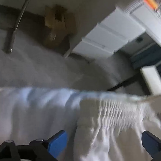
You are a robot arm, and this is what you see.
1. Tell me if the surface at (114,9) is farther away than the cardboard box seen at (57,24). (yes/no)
no
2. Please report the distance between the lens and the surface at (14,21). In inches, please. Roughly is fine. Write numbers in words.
forty-six inches
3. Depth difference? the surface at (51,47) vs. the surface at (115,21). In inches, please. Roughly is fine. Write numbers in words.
twelve inches
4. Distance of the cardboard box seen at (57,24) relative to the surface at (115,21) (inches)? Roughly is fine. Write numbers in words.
nineteen inches
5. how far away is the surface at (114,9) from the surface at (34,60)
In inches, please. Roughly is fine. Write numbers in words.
twenty-nine inches
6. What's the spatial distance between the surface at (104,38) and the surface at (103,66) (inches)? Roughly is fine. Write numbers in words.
twenty-one inches
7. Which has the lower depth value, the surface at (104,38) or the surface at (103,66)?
the surface at (104,38)
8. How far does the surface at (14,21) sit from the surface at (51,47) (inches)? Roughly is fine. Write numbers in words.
eighteen inches
